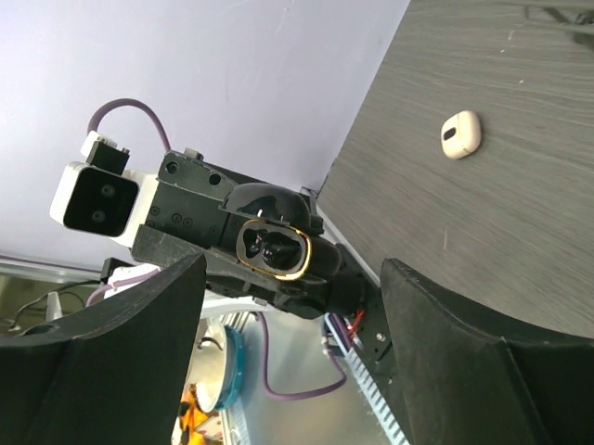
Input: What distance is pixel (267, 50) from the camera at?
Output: 62.2 centimeters.
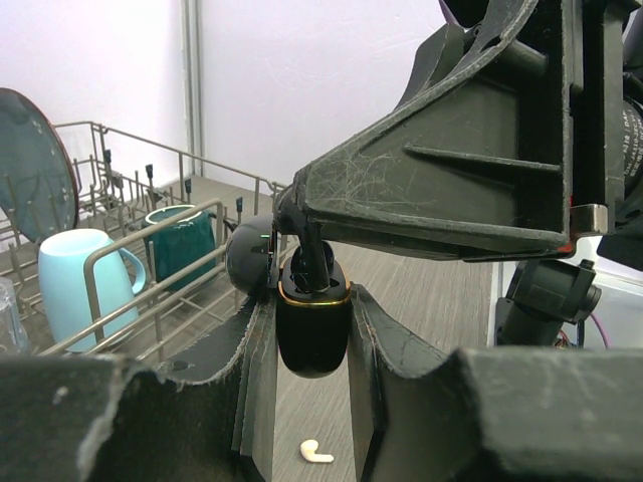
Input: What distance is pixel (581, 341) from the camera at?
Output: 53.9 centimeters.
